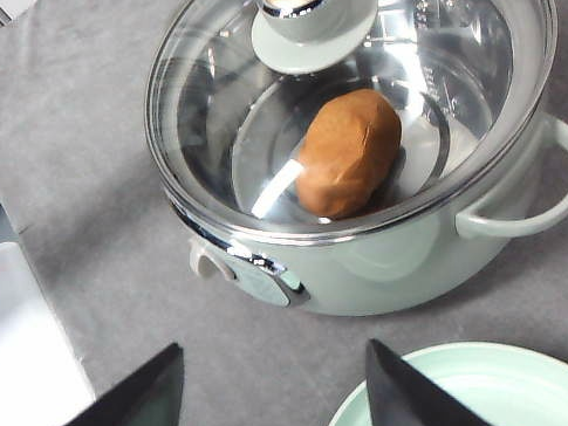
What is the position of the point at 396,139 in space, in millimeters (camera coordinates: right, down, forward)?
(75, -49, 357)

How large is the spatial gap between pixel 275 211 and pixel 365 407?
0.477 ft

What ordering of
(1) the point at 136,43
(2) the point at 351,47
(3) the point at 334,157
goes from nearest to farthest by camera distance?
(2) the point at 351,47
(3) the point at 334,157
(1) the point at 136,43

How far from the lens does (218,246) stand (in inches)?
12.10

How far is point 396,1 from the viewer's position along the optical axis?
0.379 m

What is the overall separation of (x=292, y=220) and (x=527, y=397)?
0.599ft

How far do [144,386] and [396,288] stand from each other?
23.1 cm

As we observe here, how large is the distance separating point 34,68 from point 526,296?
1.930 feet

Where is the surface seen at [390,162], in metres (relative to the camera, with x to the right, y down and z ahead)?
(0.071, -0.034, 0.357)

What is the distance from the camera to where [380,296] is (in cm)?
31.7

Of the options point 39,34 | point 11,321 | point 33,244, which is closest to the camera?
point 11,321

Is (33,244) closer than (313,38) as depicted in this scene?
No

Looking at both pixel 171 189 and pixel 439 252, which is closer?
pixel 439 252

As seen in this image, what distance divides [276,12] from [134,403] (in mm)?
227

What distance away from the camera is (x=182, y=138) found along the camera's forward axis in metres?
0.358

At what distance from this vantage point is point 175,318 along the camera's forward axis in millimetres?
425

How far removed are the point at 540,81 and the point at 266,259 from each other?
0.548 ft

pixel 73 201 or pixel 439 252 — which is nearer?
pixel 439 252

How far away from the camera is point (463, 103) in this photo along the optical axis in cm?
37.7

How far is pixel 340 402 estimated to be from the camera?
0.357 m

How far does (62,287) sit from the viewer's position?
474mm

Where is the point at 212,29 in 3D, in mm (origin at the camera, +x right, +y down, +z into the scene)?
(-52, -133, 389)

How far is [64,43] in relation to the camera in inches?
25.38
